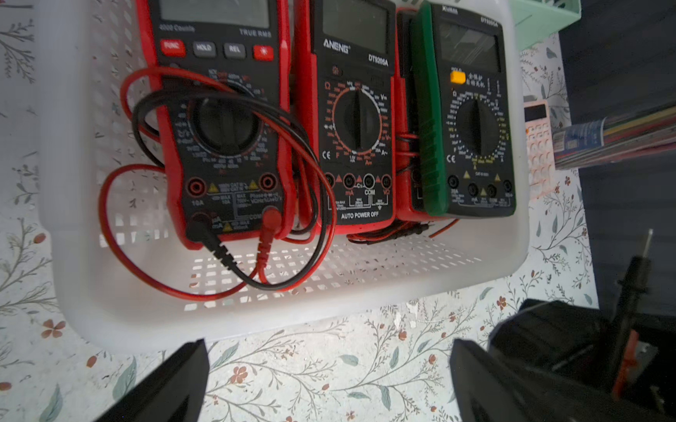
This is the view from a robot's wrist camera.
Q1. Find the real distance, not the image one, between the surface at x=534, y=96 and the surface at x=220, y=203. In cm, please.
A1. Straight-line distance, the surface at x=534, y=96 to the surface at x=220, y=203: 53.2cm.

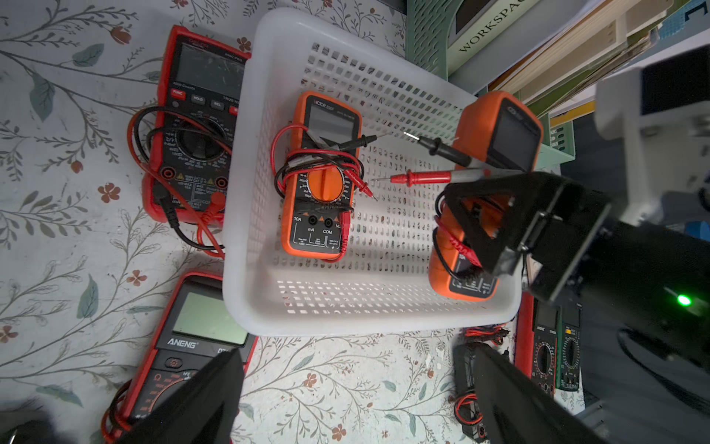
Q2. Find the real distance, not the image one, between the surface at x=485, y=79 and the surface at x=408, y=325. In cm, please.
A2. Straight-line distance, the surface at x=485, y=79 to the surface at x=408, y=325: 30.8cm.

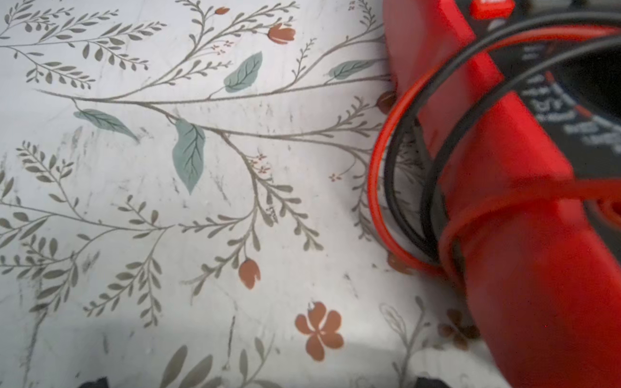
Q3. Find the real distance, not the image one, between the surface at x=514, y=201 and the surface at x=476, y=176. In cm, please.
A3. Straight-line distance, the surface at x=514, y=201 to the surface at x=476, y=176: 1.6cm.

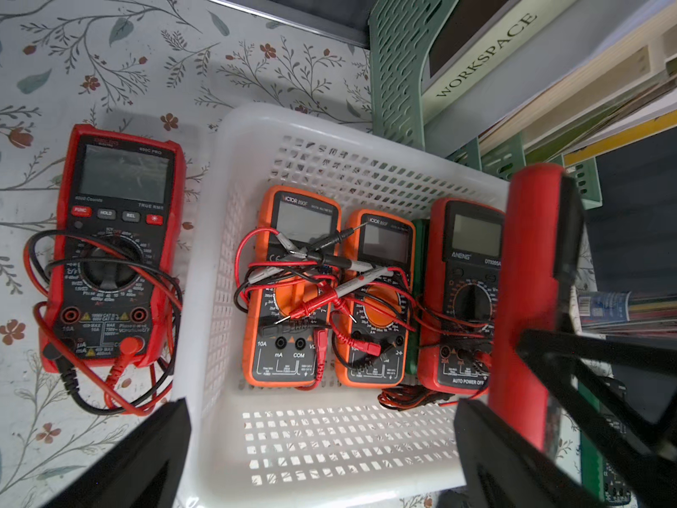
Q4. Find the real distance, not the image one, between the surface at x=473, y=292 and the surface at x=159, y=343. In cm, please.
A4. Straight-line distance, the surface at x=473, y=292 to the surface at x=159, y=343: 29.3cm.

